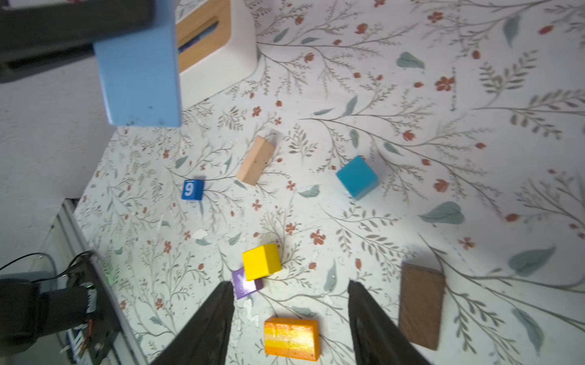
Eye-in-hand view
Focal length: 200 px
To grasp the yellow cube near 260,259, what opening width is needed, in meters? 0.041
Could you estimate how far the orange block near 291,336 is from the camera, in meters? 0.204
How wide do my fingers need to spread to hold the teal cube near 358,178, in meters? 0.029
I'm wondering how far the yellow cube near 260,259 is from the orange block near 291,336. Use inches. 3.0
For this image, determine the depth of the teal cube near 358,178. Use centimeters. 19.7
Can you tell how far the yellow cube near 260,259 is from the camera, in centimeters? 22.1
